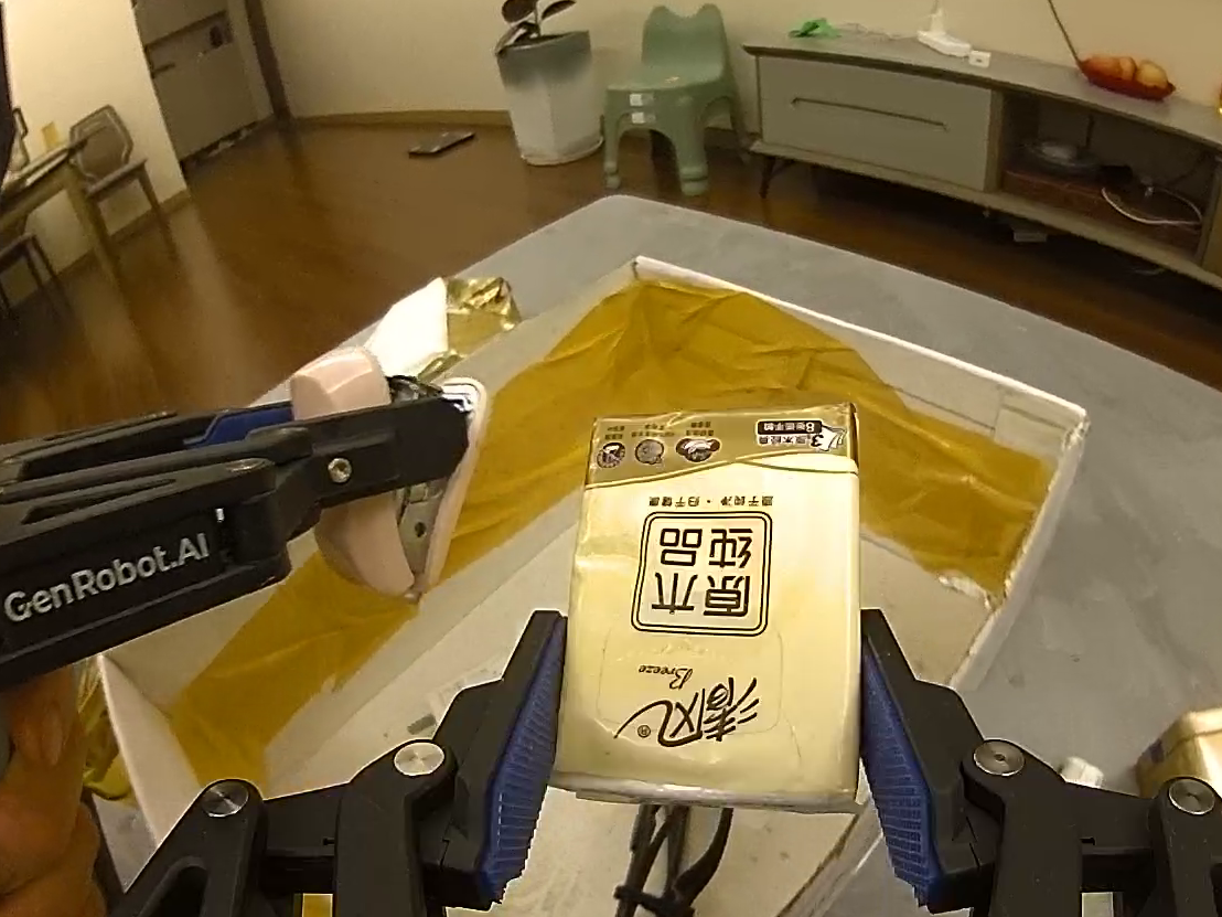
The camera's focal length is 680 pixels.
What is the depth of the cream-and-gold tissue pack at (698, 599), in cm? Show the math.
Actual span ~ 4.9 cm
Edges: (570, 593), (857, 608)
Span in the image = sqrt((857 - 570)**2 + (608 - 593)**2) = 287 px
Depth = focal length * actual span / span in the image = 680 * 4.9 / 287 = 11.6 cm
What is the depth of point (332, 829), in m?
0.065
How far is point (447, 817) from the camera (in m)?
0.070
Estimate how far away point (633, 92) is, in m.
1.705
